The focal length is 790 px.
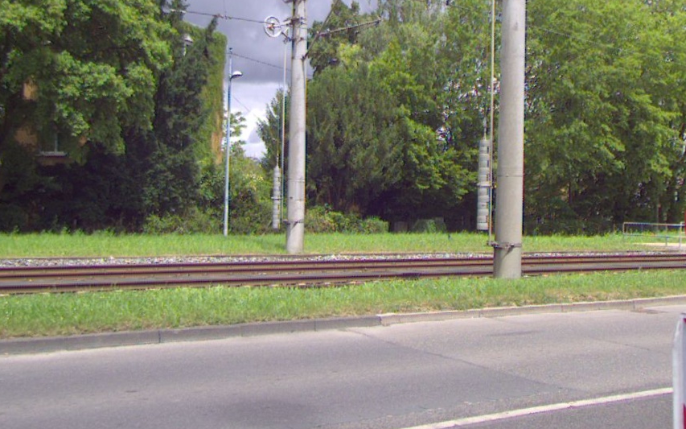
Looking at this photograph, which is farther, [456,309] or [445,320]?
[456,309]

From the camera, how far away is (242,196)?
34847 millimetres

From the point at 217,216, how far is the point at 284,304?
2497cm

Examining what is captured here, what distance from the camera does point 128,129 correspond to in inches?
1252

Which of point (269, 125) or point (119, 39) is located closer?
point (119, 39)

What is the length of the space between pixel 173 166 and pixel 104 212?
11.1 ft

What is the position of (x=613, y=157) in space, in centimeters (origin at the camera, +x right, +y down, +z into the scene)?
(1467, -300, 4388)

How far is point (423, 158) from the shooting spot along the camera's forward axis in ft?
129

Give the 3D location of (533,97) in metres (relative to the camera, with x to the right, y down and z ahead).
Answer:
(10.04, -5.93, 42.37)

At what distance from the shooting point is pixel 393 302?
10672mm

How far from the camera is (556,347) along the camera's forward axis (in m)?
8.49

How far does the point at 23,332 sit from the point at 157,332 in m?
1.39

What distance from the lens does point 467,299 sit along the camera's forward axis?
37.2ft

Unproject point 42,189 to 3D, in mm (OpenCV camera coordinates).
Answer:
(-12763, -1014, 32934)

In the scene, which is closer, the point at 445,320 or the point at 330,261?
the point at 445,320

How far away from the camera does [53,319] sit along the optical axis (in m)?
8.26

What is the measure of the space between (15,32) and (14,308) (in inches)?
758

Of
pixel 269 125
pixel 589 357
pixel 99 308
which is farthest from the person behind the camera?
pixel 269 125

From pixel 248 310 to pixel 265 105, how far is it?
32.4 m

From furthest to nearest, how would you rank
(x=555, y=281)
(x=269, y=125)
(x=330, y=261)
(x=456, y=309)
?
(x=269, y=125)
(x=330, y=261)
(x=555, y=281)
(x=456, y=309)

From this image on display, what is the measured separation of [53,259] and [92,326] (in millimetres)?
10425

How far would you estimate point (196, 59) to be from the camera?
33.8m

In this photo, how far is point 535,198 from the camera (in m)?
48.0
